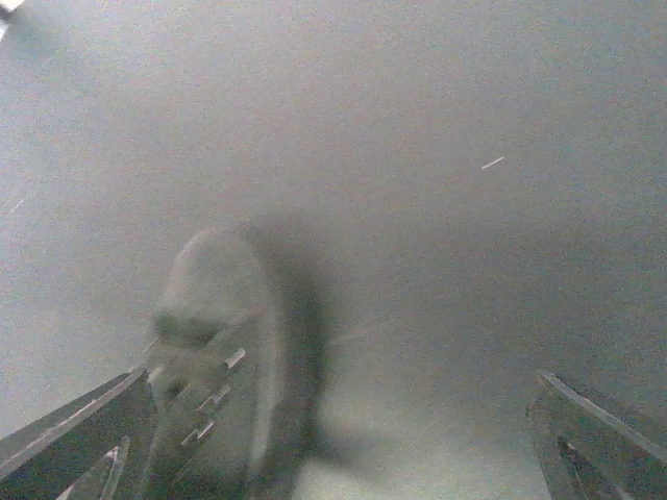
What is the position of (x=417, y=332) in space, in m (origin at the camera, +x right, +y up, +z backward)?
(0.042, -0.039, -0.194)

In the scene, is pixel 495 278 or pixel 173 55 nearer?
pixel 495 278

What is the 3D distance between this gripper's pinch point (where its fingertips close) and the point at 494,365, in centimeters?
10.6

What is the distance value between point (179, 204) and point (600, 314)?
0.266m

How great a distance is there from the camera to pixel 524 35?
0.749 feet

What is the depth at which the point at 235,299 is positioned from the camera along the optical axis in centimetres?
20.0

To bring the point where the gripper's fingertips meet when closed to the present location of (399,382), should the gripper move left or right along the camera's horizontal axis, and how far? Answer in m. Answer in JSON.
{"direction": "right", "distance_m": 0.030}

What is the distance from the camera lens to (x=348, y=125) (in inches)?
10.22

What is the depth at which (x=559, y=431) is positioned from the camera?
8.1 centimetres

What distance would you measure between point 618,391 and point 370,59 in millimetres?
233

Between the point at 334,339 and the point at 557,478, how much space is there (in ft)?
0.446

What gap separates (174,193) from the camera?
0.308 meters

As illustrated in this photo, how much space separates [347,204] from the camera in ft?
0.780

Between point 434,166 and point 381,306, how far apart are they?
82mm

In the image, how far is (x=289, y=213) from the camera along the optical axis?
253mm

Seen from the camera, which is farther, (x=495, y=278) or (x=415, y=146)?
(x=415, y=146)

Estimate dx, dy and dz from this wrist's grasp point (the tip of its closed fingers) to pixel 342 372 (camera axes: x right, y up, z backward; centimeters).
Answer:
(0.4, -2.7, -10.7)

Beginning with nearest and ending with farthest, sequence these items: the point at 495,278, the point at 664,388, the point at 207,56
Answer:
the point at 664,388 → the point at 495,278 → the point at 207,56

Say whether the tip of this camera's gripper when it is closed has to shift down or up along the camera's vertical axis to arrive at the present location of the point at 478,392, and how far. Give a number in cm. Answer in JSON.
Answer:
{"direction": "down", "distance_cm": 2.7}

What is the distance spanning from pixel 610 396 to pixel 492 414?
1.72 inches

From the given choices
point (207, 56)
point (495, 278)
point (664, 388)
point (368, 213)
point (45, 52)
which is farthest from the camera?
point (45, 52)

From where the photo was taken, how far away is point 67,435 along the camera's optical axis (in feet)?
0.219

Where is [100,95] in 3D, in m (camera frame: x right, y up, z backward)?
(-0.237, 0.162, -0.419)

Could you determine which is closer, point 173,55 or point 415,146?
point 415,146

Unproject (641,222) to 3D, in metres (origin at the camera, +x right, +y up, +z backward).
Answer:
(0.132, 0.012, -0.171)

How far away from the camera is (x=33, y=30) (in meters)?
0.579

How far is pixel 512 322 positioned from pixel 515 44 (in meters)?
0.159
